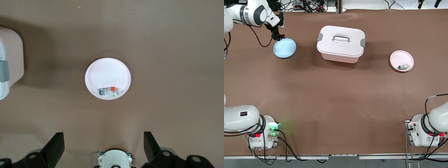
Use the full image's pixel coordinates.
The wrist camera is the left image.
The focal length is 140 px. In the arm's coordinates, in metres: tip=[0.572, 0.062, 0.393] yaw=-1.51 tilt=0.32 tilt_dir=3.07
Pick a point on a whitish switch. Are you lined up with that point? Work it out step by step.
Whitish switch: at (111, 91)
Where the gripper would land: (112, 56)
Gap right in the picture ≈ -0.004 m
Gap up in the picture ≈ -0.133 m
Picture right, in the arm's axes = (cos(yaw), sin(yaw)) = (cos(-1.51), sin(-1.51)) = (0.061, -0.998)
Picture up, in the arm's axes = (-sin(yaw), cos(yaw)) = (0.998, 0.061)
Move = gap right × picture right + gap up × picture up = -0.004 × (0.061, -0.998) + (-0.133) × (0.998, 0.061) = (-0.133, -0.004) m
Target = tip + move = (0.572, 0.062) + (-0.133, -0.004) = (0.439, 0.058) m
Distance to move = √((-0.133)² + (-0.004)²) = 0.133 m
Lined up (within 0.02 m)? 0.133 ≥ 0.02, so no
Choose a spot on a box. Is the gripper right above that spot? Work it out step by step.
Box: at (9, 62)
Where the gripper would land: (112, 56)
Gap right in the picture ≈ -0.317 m
Gap up in the picture ≈ 0.012 m (as if seen from straight overhead; perspective puts the point's pixel below the landing spot)
Picture right, in the arm's axes = (cos(yaw), sin(yaw)) = (cos(-1.51), sin(-1.51)) = (0.061, -0.998)
Picture up, in the arm's axes = (-sin(yaw), cos(yaw)) = (0.998, 0.061)
Move = gap right × picture right + gap up × picture up = -0.317 × (0.061, -0.998) + 0.012 × (0.998, 0.061) = (-0.007, 0.317) m
Target = tip + move = (0.572, 0.062) + (-0.007, 0.317) = (0.565, 0.379) m
Distance to move = √((-0.007)² + 0.317²) = 0.317 m
Lined up (within 0.02 m)? 0.317 ≥ 0.02, so no
